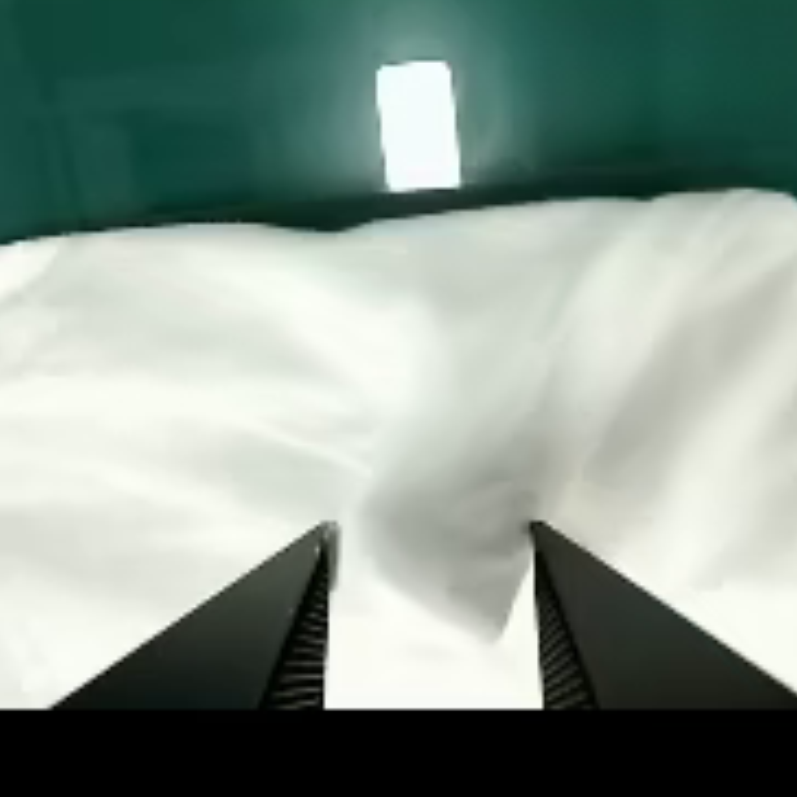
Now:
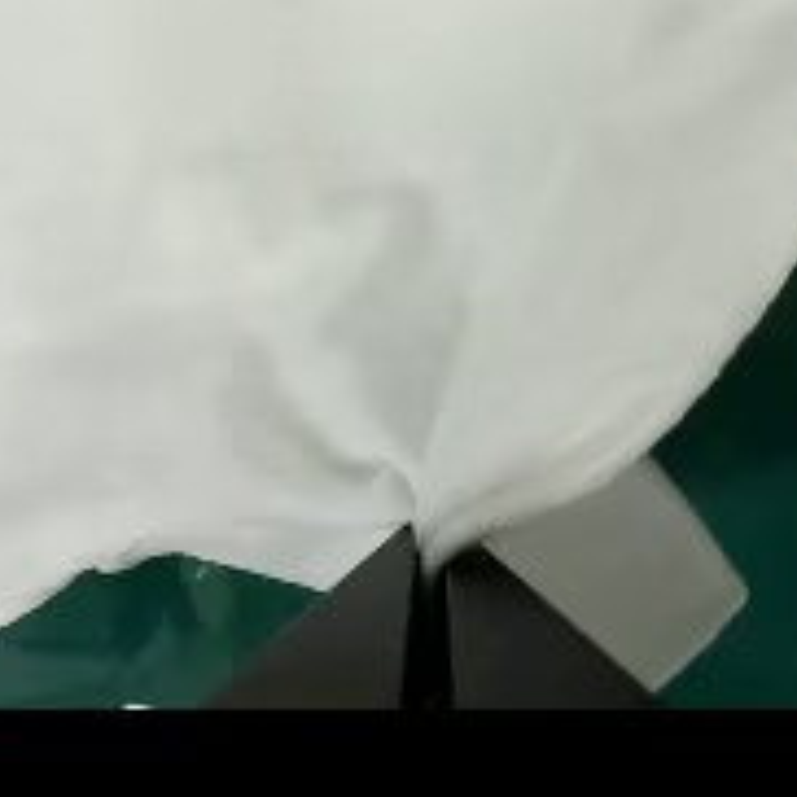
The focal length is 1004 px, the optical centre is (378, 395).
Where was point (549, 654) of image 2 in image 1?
on the gripper
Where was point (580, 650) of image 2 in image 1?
on the gripper
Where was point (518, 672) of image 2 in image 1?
on the gripper
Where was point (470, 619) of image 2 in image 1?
on the gripper
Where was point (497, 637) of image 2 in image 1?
on the gripper
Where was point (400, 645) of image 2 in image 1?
on the gripper
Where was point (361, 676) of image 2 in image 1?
on the gripper
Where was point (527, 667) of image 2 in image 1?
on the gripper
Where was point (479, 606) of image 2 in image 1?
on the gripper
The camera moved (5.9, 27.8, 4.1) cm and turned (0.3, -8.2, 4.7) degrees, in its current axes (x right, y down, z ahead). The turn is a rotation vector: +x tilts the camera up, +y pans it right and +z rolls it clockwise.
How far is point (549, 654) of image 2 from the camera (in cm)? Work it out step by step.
Match in image 1: it moves with the camera, so can't triangulate
Depth by eye ≈ 11.7 cm
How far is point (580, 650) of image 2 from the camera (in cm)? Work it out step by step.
Match in image 1: it moves with the camera, so can't triangulate
Depth by eye ≈ 11.8 cm
